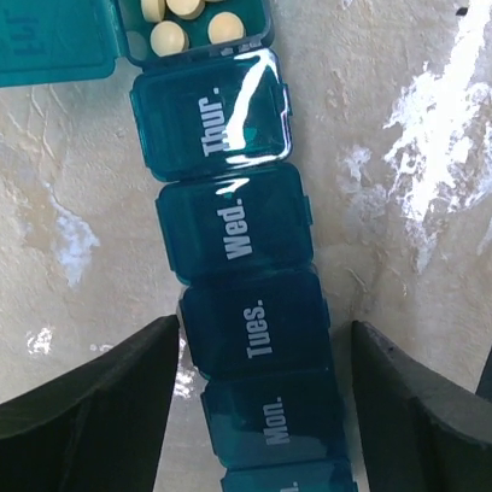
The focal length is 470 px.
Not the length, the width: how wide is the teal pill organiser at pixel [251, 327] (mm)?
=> Approximately 27 mm.
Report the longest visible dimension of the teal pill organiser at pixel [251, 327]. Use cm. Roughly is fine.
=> Approximately 4 cm.
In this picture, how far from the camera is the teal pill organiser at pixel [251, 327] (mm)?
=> Approximately 130 mm.
